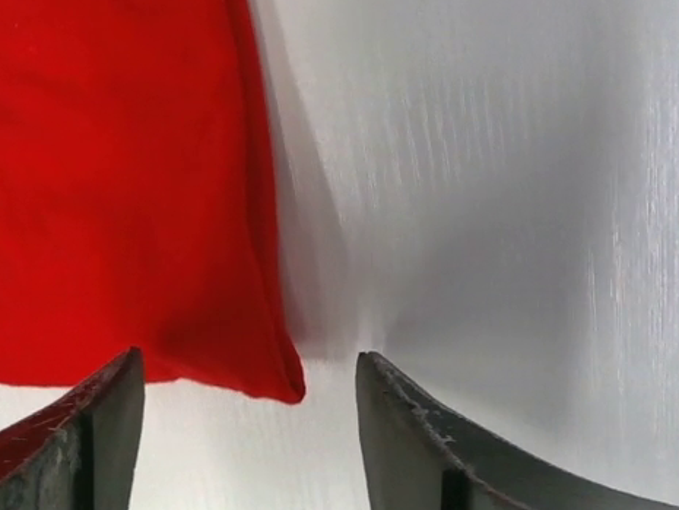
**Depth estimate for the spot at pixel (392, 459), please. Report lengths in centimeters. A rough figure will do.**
11 cm or so.

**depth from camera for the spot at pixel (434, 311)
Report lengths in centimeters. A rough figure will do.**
I'd estimate 15 cm.

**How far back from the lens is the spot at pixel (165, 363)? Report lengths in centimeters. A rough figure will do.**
17 cm from the camera.

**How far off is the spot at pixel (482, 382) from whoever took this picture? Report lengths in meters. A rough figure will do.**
0.15 m from the camera.

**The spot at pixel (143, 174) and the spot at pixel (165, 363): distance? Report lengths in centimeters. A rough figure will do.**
I'd say 5 cm.

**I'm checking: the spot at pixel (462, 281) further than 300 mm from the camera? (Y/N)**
N

